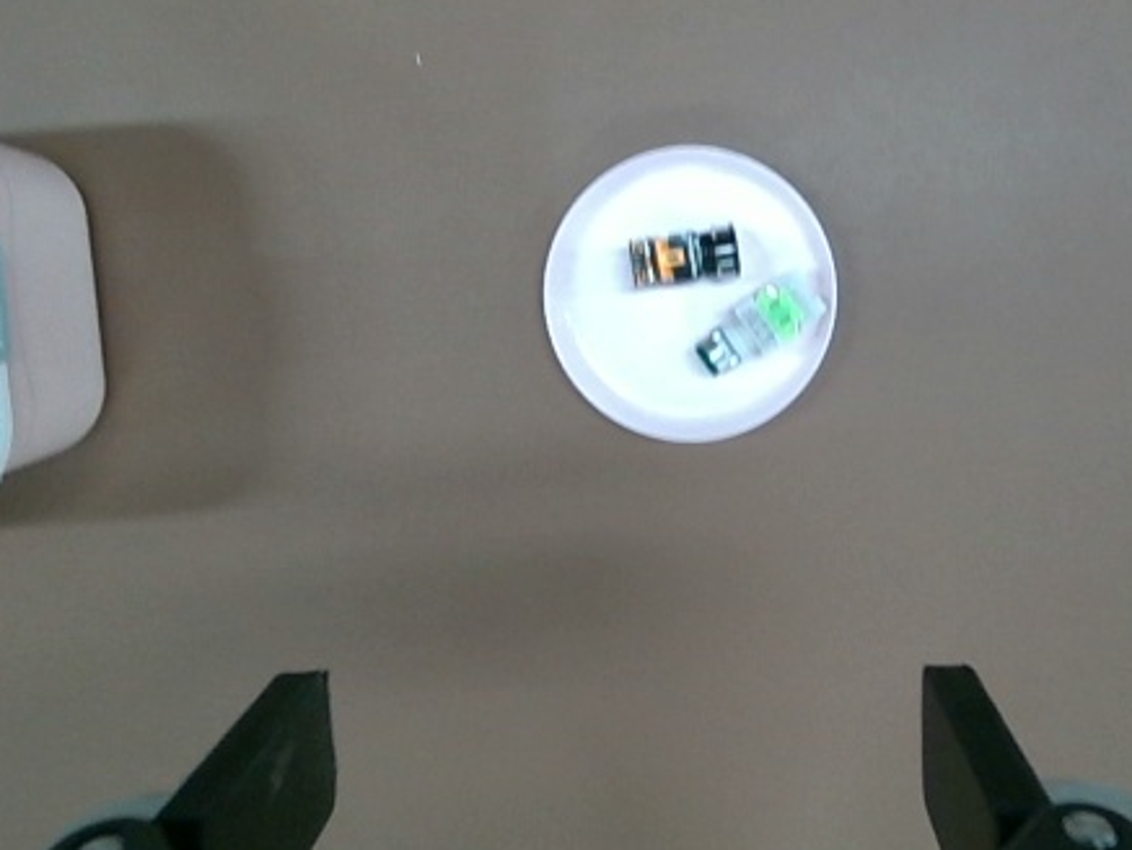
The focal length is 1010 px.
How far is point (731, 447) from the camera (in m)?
0.651
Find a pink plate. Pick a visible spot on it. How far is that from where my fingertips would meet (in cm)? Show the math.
Where the fingertips would meet: at (626, 688), depth ≈ 16.4 cm
Pink plate: at (612, 377), depth ≈ 64.3 cm
Forward = object depth - fingertip depth = 64.3 - 16.4 = 47.9 cm
Right of the fingertips ≈ -4.0 cm
Down from the fingertips ≈ -2.5 cm
Distance = √(forward² + right² + down²) = √(47.9² + (-4.0)² + (-2.5)²) = 48.1 cm
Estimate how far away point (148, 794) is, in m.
0.674
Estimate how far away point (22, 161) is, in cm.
59.7
